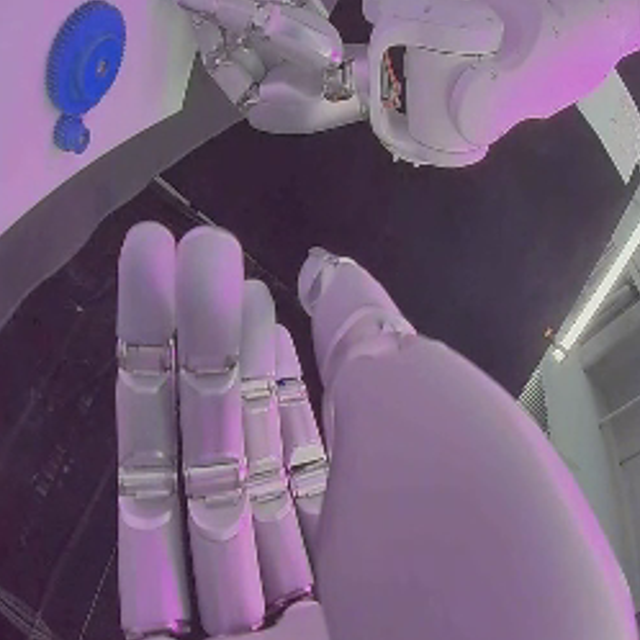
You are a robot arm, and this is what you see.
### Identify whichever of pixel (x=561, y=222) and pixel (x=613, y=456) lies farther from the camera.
pixel (x=613, y=456)

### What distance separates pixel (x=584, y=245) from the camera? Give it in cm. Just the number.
96.1

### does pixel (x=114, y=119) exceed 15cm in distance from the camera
Yes.

